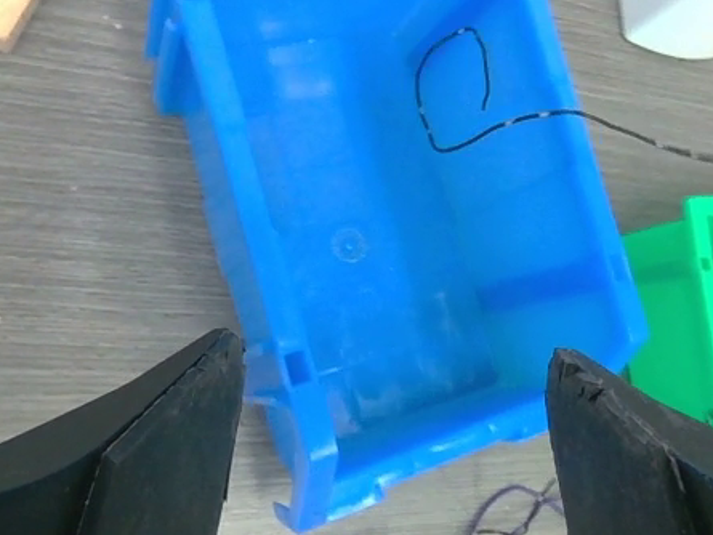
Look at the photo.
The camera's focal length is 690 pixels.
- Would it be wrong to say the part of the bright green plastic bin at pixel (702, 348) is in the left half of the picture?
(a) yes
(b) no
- a
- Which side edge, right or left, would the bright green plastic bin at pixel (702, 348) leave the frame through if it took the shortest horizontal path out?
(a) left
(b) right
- b
